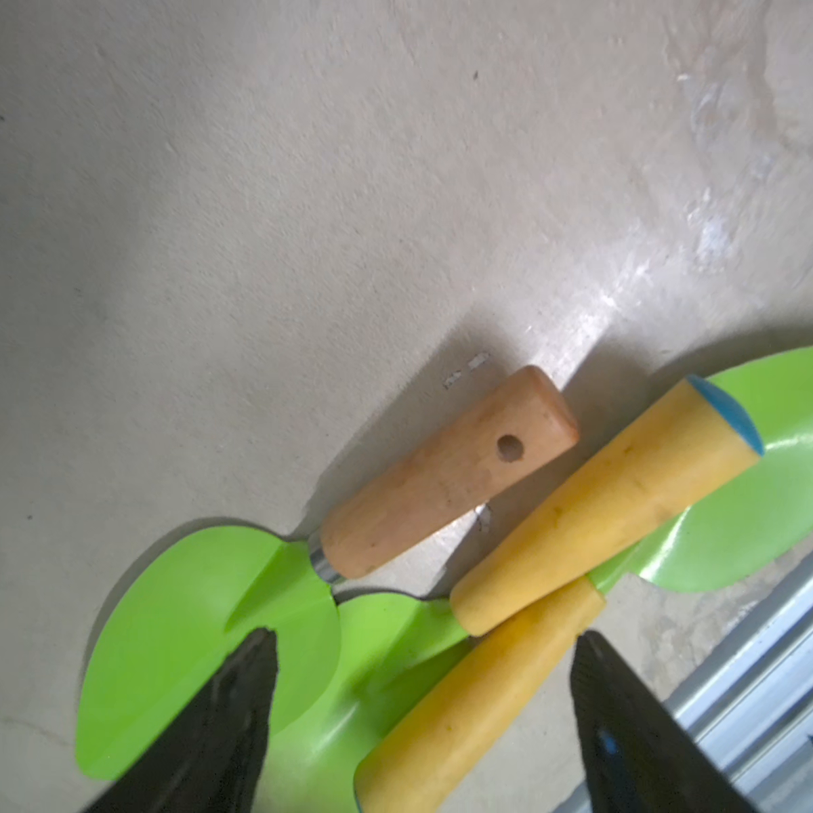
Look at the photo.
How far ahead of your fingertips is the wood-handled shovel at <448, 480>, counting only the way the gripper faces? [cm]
That'd be 3.9 centimetres.
